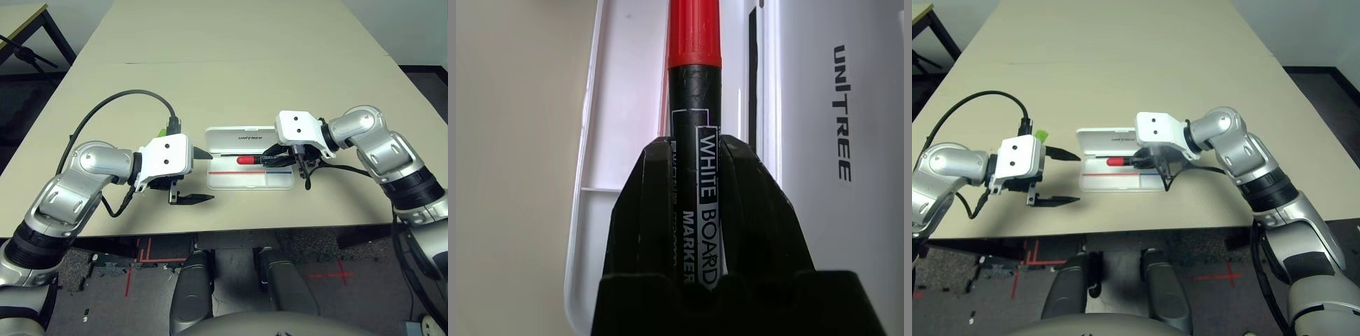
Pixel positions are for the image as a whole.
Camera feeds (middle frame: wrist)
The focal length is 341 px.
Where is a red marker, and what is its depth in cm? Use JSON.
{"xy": [694, 16], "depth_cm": 10.7}
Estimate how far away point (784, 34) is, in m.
0.176
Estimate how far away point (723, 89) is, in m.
0.183
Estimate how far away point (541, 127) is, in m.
0.167
